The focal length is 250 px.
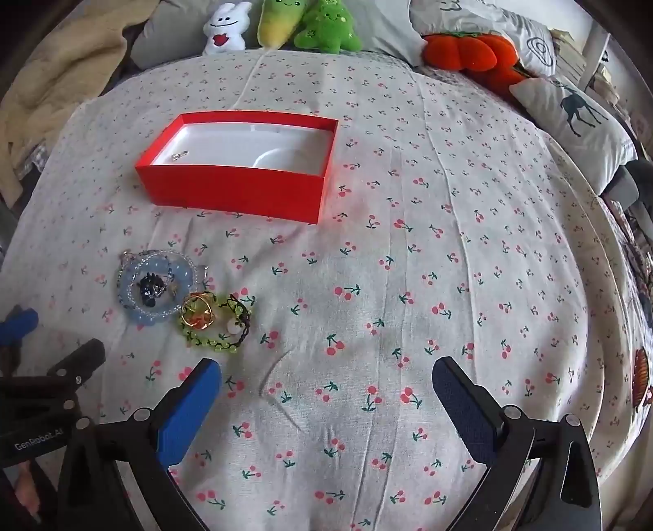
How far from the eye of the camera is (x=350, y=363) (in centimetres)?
15.8

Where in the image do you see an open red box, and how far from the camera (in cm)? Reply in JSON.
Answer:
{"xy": [236, 191], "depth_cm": 19.5}

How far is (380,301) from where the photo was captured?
18.6 cm

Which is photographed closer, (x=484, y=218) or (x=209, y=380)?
(x=209, y=380)

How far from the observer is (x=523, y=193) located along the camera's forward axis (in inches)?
11.34

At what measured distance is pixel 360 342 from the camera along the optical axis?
6.70 inches

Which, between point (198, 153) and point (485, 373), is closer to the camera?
point (485, 373)

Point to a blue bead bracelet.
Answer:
(134,286)

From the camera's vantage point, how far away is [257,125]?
8.79 inches

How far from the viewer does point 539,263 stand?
0.745 ft

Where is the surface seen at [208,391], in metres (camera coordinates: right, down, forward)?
(-0.049, 0.050, 0.086)

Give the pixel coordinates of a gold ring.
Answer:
(197, 323)

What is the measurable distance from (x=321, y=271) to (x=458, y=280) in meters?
0.122

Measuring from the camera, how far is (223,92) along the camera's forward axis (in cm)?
32.2

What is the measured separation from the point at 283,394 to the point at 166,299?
121 mm

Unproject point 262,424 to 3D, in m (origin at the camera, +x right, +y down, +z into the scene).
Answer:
(-0.039, 0.096, 0.128)

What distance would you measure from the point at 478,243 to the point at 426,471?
215 mm

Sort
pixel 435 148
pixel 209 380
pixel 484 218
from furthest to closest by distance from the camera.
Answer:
pixel 435 148
pixel 484 218
pixel 209 380

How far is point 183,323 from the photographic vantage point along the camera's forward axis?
0.162 metres

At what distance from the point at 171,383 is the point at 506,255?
13.05 inches
